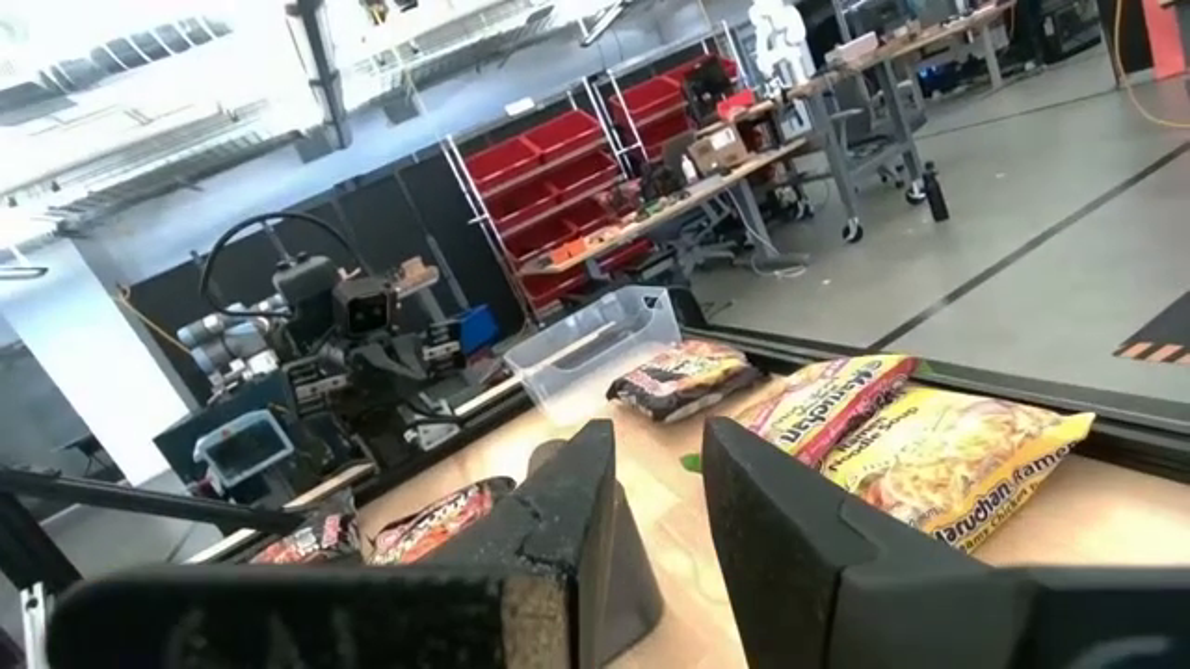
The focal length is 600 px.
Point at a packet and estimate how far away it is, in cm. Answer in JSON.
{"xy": [949, 458], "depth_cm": 30.9}
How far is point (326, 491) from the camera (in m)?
0.780
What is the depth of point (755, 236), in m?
4.006
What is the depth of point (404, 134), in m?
4.786
